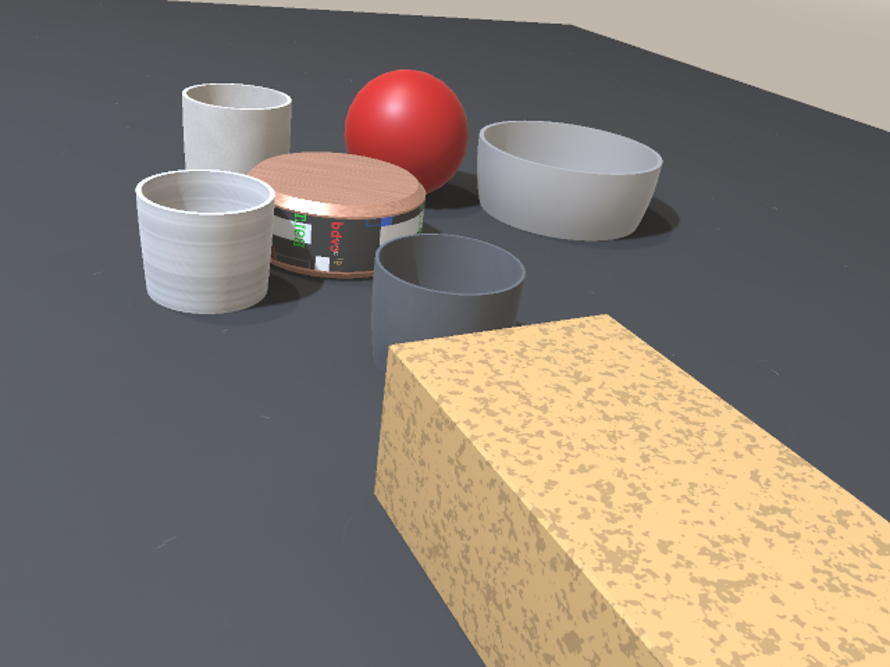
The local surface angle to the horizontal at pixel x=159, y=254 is 87 deg.
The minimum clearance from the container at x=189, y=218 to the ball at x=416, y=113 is 11 cm.
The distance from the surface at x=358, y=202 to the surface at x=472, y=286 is 7 cm.
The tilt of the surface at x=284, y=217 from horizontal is 90 deg.
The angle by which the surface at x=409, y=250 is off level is 90 deg.
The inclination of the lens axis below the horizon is 28 deg.
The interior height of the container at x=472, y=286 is 4 cm.
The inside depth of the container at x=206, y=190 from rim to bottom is 4 cm.
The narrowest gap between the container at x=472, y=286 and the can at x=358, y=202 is 5 cm.
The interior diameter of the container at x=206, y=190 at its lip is 5 cm.
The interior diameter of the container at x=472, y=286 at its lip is 5 cm.
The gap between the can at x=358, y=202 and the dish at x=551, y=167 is 6 cm.
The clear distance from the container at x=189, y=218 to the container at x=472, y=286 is 5 cm.
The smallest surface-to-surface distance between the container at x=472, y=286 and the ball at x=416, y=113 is 13 cm.
